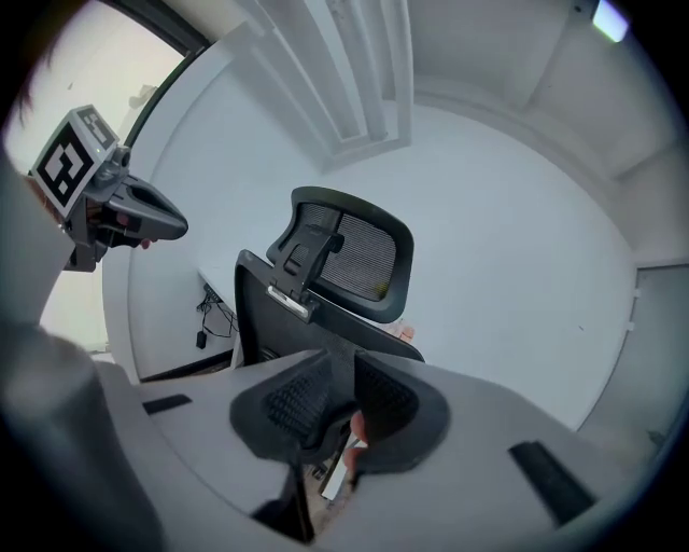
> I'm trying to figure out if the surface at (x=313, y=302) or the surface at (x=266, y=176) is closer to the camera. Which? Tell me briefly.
Looks like the surface at (x=313, y=302).
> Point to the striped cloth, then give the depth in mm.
I don't see a striped cloth.
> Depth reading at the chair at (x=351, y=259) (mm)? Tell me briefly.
285mm, roughly.
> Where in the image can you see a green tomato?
I can't spot any green tomato.
